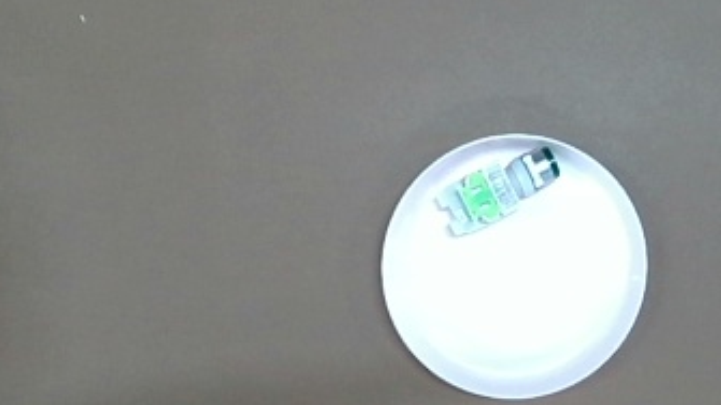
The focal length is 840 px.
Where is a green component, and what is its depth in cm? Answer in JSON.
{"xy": [476, 194], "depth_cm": 56.5}
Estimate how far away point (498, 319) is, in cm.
60.0
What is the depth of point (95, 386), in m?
0.621
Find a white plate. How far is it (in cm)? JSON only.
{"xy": [511, 309], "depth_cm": 59.9}
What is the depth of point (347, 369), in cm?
61.2
